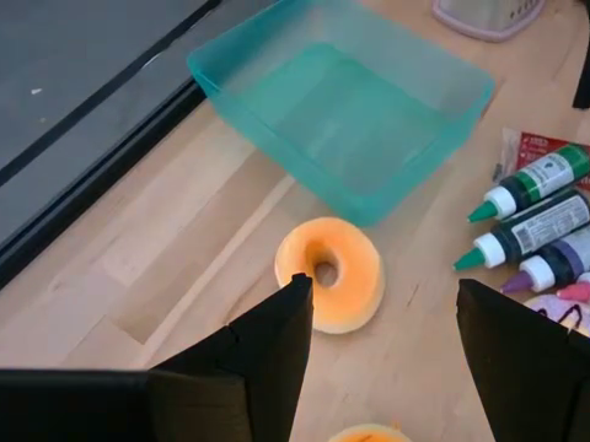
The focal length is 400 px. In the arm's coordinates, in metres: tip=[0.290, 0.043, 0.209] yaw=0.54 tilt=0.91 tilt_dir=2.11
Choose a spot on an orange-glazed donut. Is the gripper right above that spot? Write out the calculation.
Orange-glazed donut: pixel (332, 271)
Spot straight below the gripper: (363, 407)
Gap right in the picture: about -0.024 m
Gap up in the picture: about 0.103 m
Picture right, in the arm's axes = (cos(yaw), sin(yaw)) = (cos(0.54), sin(0.54)) = (0.858, 0.514)
Picture up, in the arm's axes = (-sin(yaw), cos(yaw)) = (-0.514, 0.858)
Move = gap right * picture right + gap up * picture up = -0.024 * (0.858, 0.514) + 0.103 * (-0.514, 0.858) = (-0.074, 0.076) m
New position = tip + move = (0.290, 0.043) + (-0.074, 0.076) = (0.216, 0.119) m
Distance to move = sqrt((-0.074)^2 + 0.076^2) = 0.106 m
Lined up (within 0.02 m)? 0.106 >= 0.02, so no
